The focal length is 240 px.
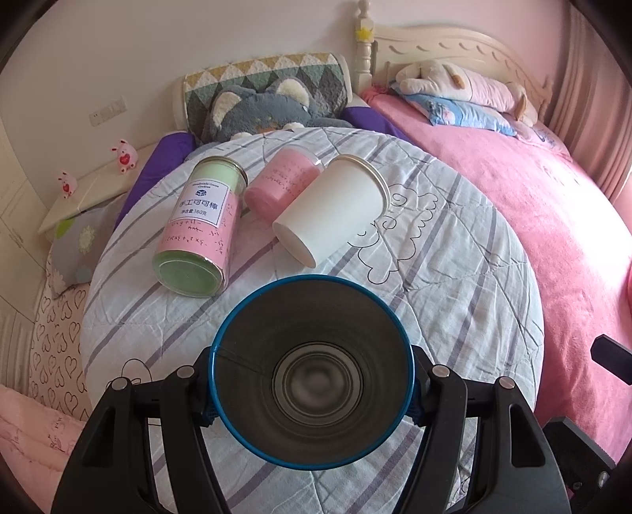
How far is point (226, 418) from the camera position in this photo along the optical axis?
59 millimetres

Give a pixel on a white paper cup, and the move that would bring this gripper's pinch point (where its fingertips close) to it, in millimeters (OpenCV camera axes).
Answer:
(335, 206), offset (21, -79, 63)

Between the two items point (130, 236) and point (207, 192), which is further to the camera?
point (130, 236)

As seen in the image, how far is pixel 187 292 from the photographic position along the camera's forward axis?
19.7cm

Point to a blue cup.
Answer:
[312, 371]

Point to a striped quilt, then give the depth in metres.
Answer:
[454, 276], 0.204 metres

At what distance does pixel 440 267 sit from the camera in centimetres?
21.1

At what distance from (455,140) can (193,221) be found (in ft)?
2.972

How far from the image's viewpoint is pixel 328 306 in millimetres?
84

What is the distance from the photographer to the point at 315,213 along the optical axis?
0.191m

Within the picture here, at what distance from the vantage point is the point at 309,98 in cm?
78.3

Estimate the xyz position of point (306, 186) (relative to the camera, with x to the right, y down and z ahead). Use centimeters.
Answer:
(-0.4, -7.2, 22.9)

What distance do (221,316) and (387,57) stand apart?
1.302m

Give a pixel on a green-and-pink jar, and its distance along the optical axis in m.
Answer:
[202,229], 0.174 m

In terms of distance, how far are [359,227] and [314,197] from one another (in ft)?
0.160

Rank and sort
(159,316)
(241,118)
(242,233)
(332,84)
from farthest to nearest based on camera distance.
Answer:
(332,84) > (241,118) > (242,233) > (159,316)

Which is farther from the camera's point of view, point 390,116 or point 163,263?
point 390,116

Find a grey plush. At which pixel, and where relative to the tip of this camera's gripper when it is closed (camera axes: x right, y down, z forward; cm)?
[260,110], offset (-17.6, -55.8, 59.5)

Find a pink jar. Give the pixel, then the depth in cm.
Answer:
(283, 184), 21.8 cm

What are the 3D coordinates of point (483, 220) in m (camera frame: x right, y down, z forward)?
(0.220, -0.050, 0.249)

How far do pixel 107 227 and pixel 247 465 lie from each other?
0.969m

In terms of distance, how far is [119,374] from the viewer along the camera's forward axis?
6.00 inches

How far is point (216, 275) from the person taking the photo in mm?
179
